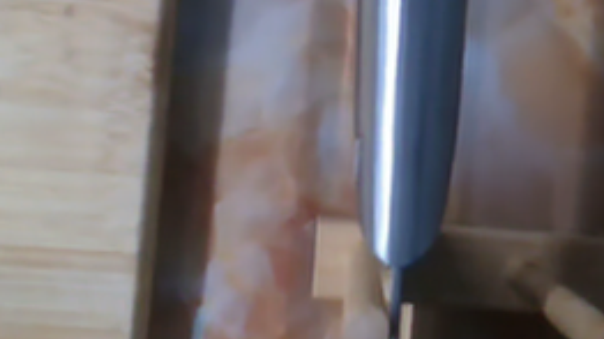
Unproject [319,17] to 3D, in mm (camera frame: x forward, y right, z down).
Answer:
(290, 5, -42)

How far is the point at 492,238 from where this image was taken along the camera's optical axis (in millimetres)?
280

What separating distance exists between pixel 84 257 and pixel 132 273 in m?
0.013

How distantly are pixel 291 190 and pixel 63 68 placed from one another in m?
0.068

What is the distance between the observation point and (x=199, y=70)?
0.955ft

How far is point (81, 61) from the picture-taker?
0.900 feet

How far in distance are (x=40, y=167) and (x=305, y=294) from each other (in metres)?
0.078

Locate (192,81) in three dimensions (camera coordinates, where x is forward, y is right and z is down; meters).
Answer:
(0.291, -0.030, -0.024)

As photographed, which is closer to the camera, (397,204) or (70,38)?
(397,204)

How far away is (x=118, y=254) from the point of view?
279 millimetres

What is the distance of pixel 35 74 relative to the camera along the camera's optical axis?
0.902 ft

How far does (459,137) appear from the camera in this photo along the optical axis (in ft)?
0.952

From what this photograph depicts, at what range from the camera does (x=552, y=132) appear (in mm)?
290

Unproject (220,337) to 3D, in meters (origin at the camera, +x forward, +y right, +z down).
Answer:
(0.295, -0.022, 0.046)

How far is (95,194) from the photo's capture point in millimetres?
277

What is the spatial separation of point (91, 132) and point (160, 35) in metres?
0.031

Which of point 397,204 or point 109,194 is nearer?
point 397,204

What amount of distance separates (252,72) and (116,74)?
38 millimetres

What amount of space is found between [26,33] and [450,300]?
13.1cm

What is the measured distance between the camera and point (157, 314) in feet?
0.968
